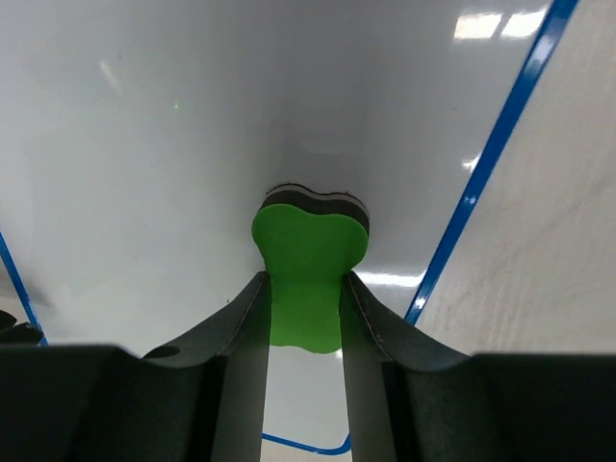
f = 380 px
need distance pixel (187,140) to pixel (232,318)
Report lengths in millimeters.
about 76 mm
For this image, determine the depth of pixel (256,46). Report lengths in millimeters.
about 116 mm
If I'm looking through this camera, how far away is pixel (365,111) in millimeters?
about 123 mm
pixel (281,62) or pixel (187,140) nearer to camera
pixel (281,62)
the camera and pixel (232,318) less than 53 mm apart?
no
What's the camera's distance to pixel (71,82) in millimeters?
about 135 mm
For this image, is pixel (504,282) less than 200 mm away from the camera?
yes
